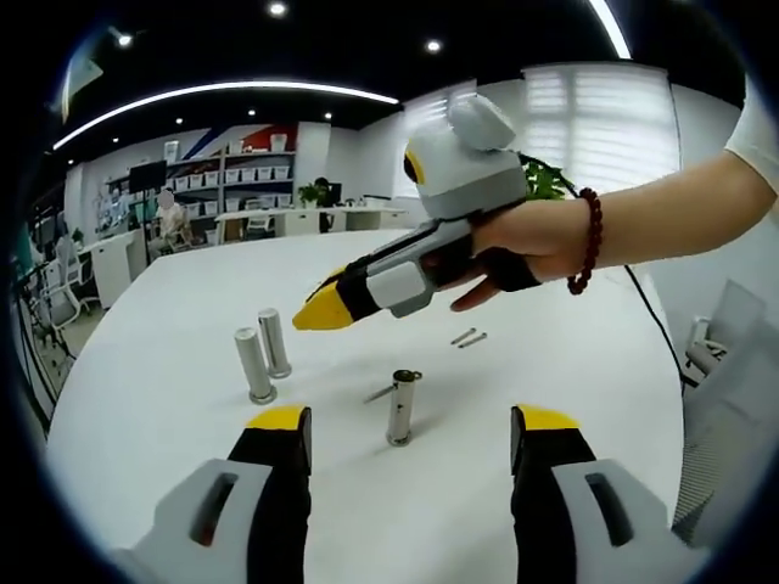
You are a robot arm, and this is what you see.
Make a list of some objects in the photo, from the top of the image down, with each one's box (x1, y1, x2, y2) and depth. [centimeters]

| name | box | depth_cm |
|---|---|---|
| white window blind | [393, 80, 476, 197] | 313.3 |
| white storage bin | [274, 165, 290, 180] | 427.0 |
| white storage bin | [240, 167, 257, 182] | 387.6 |
| white storage bin | [204, 172, 219, 187] | 344.2 |
| green potted plant | [298, 184, 325, 208] | 307.3 |
| white storage bin | [225, 198, 241, 212] | 388.8 |
| silver metal cylinder | [258, 308, 291, 378] | 21.4 |
| silver metal cylinder | [234, 327, 276, 404] | 18.0 |
| silver metal cylinder | [386, 370, 419, 447] | 16.2 |

